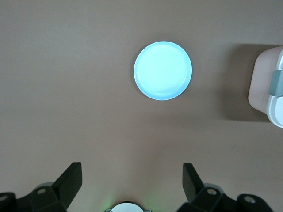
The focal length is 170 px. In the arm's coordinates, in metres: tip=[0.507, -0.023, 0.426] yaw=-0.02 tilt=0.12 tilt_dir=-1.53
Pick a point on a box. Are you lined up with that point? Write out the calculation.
Box: at (269, 88)
Going straight down, the gripper lands at: (138, 100)
Error right in the picture ≈ 0.340 m
Error up in the picture ≈ 0.048 m
Picture right, in the arm's axes = (cos(yaw), sin(yaw)) = (cos(-0.02), sin(-0.02)) = (1.000, -0.020)
Picture up, in the arm's axes = (-sin(yaw), cos(yaw)) = (0.020, 1.000)
Move = error right × picture right + error up × picture up = 0.340 × (1.000, -0.020) + 0.048 × (0.020, 1.000) = (0.341, 0.041) m
New position = tip + move = (0.507, -0.023) + (0.341, 0.041) = (0.848, 0.018) m
Length of the move = √(0.341² + 0.041²) = 0.343 m
Lined up (within 0.02 m)? 0.343 ≥ 0.02, so no
